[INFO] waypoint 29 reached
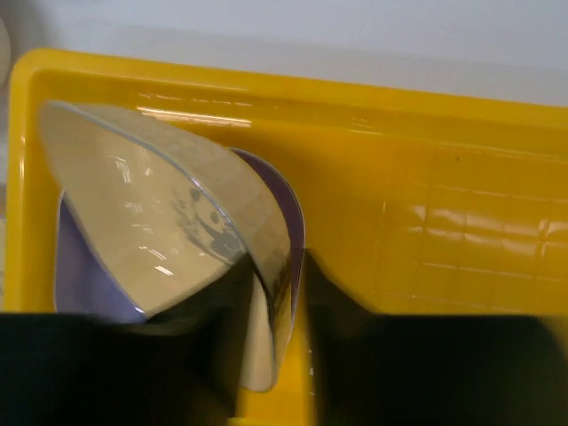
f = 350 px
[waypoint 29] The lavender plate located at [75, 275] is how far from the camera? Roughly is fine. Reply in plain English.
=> The estimated depth of the lavender plate located at [75, 275] from the camera is 20 cm.
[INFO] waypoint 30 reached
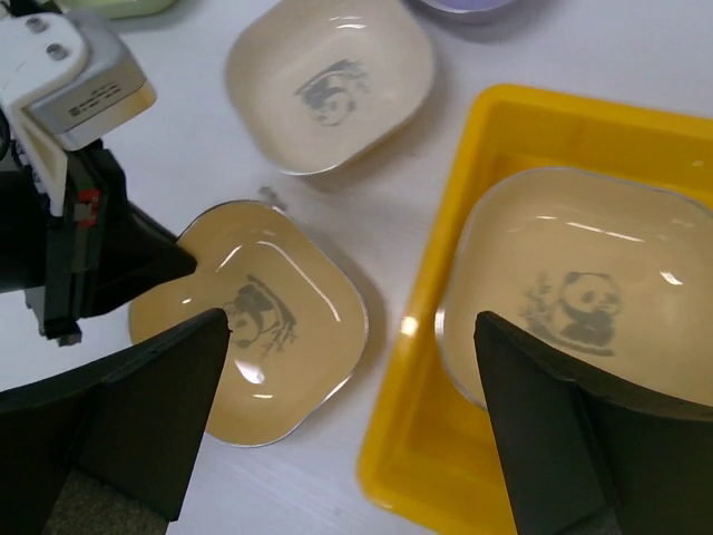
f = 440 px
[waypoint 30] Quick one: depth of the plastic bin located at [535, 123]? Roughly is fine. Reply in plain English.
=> The estimated depth of the plastic bin located at [535, 123] from the camera is 26 cm.
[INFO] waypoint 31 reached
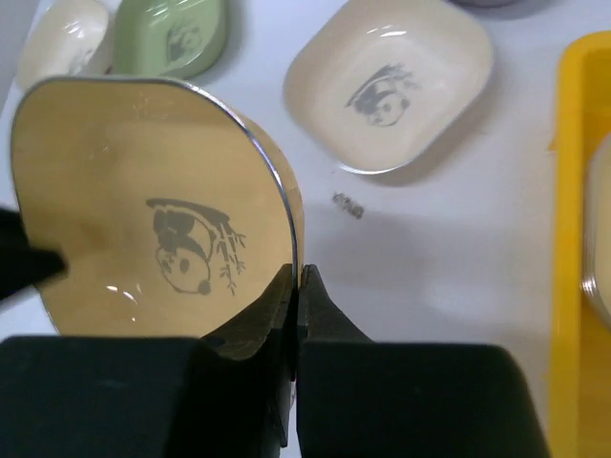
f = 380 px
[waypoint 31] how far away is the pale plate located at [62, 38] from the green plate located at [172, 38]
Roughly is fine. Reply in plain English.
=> The straight-line distance between the green plate located at [172, 38] and the pale plate located at [62, 38] is 19 cm.
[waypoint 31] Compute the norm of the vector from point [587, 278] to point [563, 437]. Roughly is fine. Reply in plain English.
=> Taking depth into account, point [587, 278] and point [563, 437] are 8 cm apart.
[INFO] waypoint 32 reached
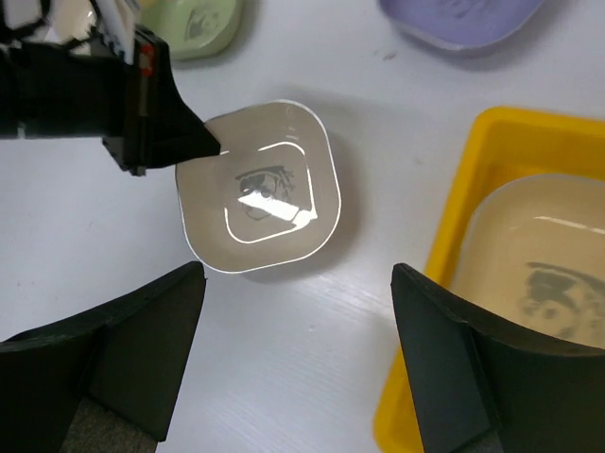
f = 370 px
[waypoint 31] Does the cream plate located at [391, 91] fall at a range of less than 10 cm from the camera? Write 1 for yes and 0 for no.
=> 0
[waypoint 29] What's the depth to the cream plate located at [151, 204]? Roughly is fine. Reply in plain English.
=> The cream plate located at [151, 204] is at a depth of 17 cm.
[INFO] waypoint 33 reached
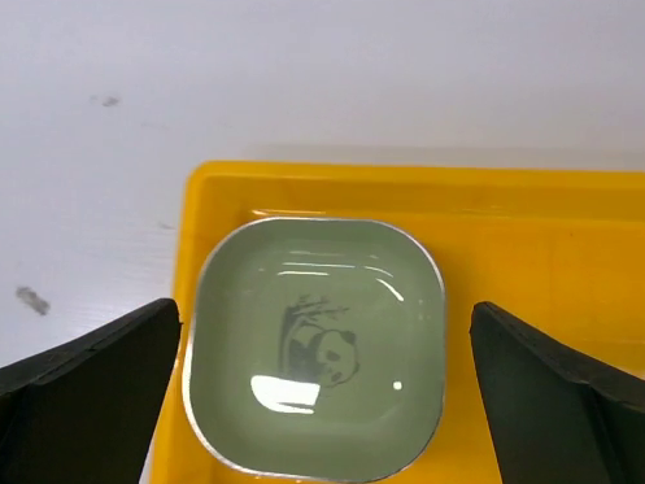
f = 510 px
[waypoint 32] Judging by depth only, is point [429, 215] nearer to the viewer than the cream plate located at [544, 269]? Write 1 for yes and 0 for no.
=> 0
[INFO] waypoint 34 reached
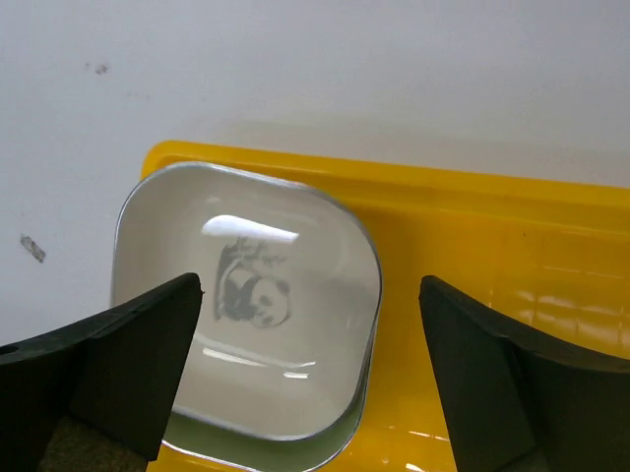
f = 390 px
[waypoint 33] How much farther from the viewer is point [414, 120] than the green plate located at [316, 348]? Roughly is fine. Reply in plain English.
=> With the green plate located at [316, 348] set to zero depth, point [414, 120] sits at 6 cm.
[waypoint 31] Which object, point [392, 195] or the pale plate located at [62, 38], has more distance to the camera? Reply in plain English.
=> Given point [392, 195] and the pale plate located at [62, 38], the farther one from the lens is the pale plate located at [62, 38].
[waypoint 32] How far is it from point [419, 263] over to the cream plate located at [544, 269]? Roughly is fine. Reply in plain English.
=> Measured point to point, point [419, 263] and the cream plate located at [544, 269] are 9 cm apart.
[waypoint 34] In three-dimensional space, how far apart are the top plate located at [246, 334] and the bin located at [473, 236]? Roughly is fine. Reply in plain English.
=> The distance from the top plate located at [246, 334] to the bin located at [473, 236] is 17 cm.
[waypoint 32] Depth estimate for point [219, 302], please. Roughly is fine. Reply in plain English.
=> The distance between the lens and point [219, 302] is 36 cm.
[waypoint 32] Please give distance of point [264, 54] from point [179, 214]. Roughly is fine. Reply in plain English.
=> From point [264, 54] to point [179, 214] it is 21 cm.
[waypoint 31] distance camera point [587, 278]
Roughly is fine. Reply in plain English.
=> The distance between the lens and point [587, 278] is 20 cm.
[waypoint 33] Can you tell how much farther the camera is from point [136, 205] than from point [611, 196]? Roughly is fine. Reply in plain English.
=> Relative to the camera, point [136, 205] is deeper than point [611, 196] by 9 cm.
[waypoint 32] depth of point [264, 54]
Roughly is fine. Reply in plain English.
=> The camera sees point [264, 54] at a depth of 42 cm.
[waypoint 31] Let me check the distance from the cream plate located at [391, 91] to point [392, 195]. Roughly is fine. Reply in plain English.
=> The real-world distance between the cream plate located at [391, 91] and point [392, 195] is approximately 9 cm.
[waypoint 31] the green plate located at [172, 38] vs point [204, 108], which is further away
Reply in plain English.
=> Seen from the camera, of the green plate located at [172, 38] and point [204, 108] the further one is the green plate located at [172, 38].
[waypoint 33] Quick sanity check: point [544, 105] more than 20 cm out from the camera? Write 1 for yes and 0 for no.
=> 1
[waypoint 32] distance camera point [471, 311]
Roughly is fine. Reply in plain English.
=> Relative to the camera, point [471, 311] sits at a depth of 9 cm.
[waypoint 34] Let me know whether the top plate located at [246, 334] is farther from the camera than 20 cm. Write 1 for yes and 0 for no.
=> 1
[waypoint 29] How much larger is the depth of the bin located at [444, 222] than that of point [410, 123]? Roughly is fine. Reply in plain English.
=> Subtracting the depth of point [410, 123] from that of the bin located at [444, 222] gives 3 cm.
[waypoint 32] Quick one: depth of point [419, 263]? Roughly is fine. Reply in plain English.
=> The distance from the camera to point [419, 263] comes out to 31 cm.
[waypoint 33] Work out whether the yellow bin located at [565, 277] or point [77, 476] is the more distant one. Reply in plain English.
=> For the yellow bin located at [565, 277] versus point [77, 476], the deeper object is the yellow bin located at [565, 277].
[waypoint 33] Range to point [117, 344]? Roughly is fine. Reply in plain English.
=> The estimated depth of point [117, 344] from the camera is 11 cm.
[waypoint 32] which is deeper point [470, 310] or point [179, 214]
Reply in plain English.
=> Measured from the camera, the farther of point [470, 310] and point [179, 214] is point [179, 214].
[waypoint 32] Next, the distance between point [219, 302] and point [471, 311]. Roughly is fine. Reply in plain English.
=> The actual distance between point [219, 302] and point [471, 311] is close to 31 cm.
